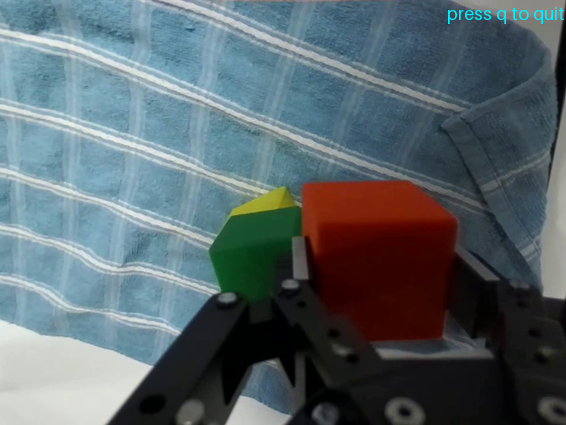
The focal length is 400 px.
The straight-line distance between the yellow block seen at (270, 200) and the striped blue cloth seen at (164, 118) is 10.0 cm.
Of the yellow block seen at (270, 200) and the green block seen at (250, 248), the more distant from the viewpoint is the yellow block.
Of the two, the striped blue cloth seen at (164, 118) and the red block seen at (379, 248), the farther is the striped blue cloth.
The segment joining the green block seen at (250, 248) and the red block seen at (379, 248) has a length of 10.0 cm.
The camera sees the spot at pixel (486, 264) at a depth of 13.7 cm.
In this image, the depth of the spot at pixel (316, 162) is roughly 29.3 cm.
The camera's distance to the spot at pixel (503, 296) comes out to 11.2 cm.
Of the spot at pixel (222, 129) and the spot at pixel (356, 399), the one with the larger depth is the spot at pixel (222, 129).
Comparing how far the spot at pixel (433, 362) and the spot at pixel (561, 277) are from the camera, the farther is the spot at pixel (561, 277).
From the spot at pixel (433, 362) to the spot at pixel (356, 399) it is 2.4 cm.
